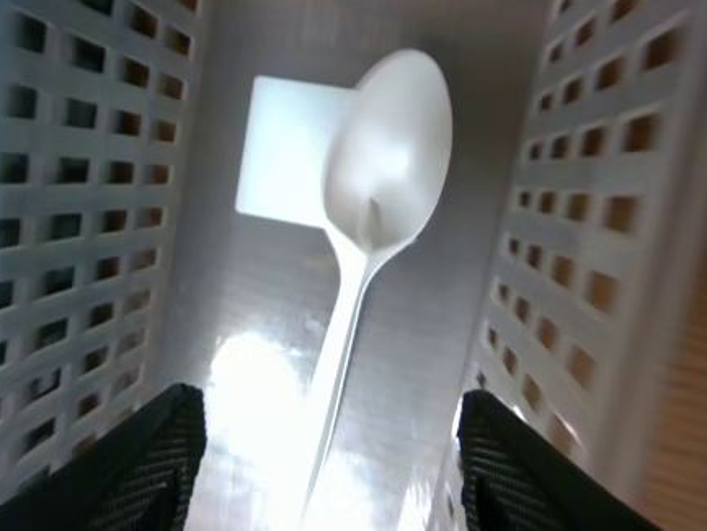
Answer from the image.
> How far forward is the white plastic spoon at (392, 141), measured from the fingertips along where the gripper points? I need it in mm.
around 78 millimetres
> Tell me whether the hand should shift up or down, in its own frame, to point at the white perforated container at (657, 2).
up
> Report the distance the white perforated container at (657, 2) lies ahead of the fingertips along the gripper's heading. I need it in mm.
around 30 millimetres
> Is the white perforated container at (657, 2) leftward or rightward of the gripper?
right
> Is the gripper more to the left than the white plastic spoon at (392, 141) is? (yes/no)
yes
